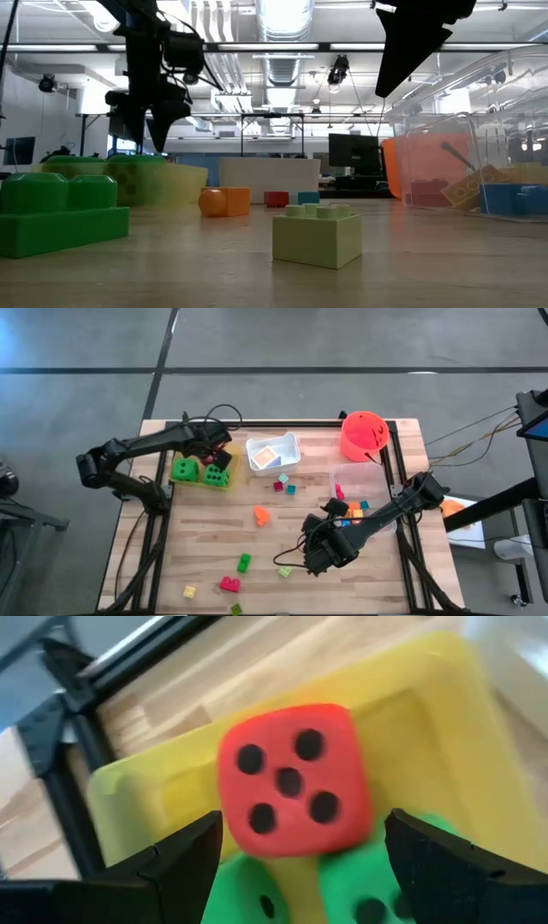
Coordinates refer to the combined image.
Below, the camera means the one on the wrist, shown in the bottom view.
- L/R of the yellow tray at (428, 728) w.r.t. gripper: Right
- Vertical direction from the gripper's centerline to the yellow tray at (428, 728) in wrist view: Up
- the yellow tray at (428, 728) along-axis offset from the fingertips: 4.2 inches
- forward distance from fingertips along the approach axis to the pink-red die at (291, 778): 1.7 inches
